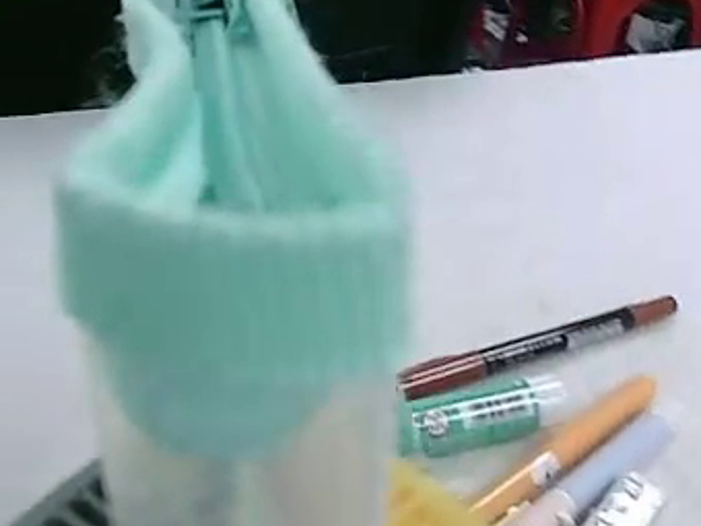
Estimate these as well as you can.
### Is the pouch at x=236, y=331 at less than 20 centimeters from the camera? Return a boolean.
true

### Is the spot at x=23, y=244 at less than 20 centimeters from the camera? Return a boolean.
false

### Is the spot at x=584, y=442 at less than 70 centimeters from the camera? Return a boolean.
true

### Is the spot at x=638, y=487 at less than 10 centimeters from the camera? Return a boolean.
false

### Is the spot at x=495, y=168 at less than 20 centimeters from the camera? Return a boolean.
false

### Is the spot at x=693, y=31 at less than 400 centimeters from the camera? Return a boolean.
true

